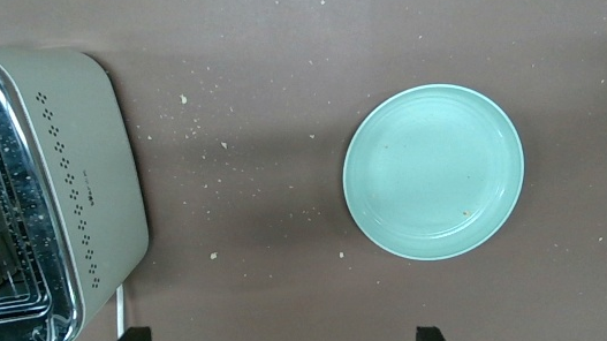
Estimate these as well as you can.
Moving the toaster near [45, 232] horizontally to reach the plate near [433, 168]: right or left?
Right.
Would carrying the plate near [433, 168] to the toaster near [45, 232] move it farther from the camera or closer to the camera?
Closer.
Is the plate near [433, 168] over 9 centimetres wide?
Yes.
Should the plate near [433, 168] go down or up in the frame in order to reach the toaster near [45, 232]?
Down.
